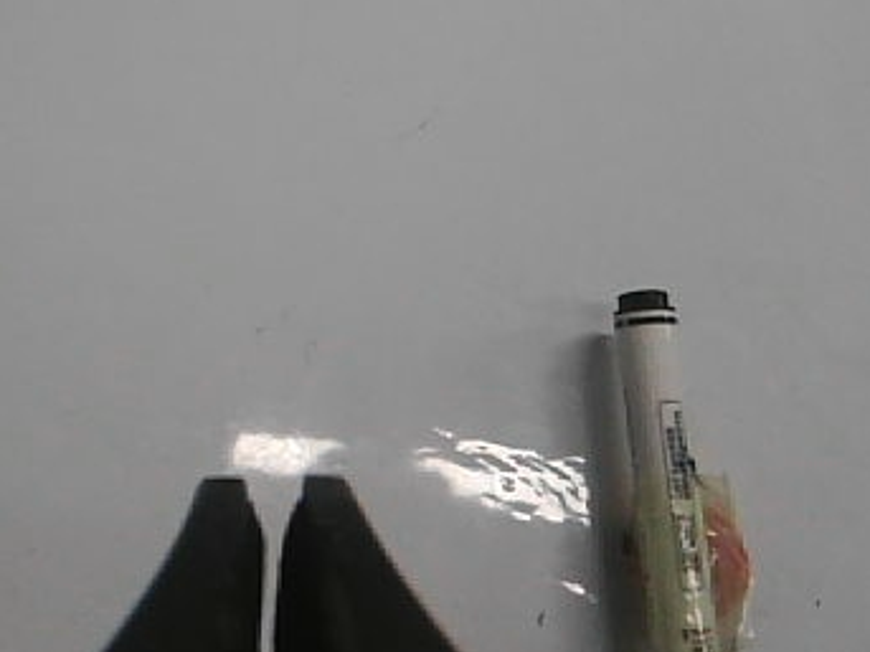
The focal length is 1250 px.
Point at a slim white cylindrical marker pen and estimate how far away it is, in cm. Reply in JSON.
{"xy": [673, 554], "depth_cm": 30.4}
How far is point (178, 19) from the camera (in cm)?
35.1
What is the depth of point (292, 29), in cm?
35.2
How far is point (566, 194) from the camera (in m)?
0.346
